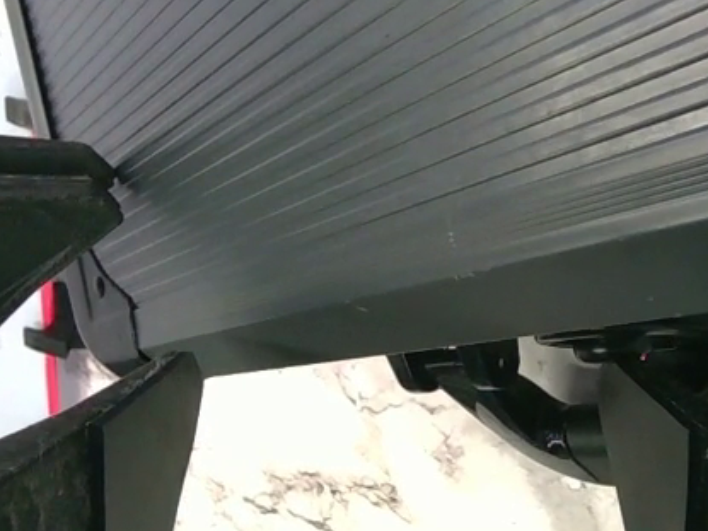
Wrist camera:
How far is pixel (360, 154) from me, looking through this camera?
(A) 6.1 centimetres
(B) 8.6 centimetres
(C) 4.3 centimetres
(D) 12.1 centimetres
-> (D)
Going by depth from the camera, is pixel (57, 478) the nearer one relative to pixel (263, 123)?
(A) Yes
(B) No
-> (A)
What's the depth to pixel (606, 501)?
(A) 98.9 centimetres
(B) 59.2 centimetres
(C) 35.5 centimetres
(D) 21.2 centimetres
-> (D)
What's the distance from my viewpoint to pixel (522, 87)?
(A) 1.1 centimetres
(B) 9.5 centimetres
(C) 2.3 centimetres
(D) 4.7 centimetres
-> (B)
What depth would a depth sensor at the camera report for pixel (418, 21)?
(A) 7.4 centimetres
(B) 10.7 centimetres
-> (B)
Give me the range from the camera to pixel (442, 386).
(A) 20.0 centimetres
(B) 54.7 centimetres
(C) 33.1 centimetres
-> (A)
